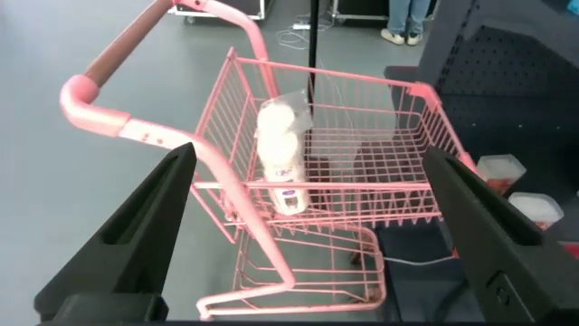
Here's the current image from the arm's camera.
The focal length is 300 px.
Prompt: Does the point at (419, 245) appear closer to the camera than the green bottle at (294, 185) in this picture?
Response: I can't find the green bottle in this picture.

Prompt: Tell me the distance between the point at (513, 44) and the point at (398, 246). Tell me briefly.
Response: Around 72.3 centimetres, point to point.

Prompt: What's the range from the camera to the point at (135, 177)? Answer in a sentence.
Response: The depth is 151.9 centimetres.

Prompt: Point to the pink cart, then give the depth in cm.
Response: (90, 95), 37.7 centimetres

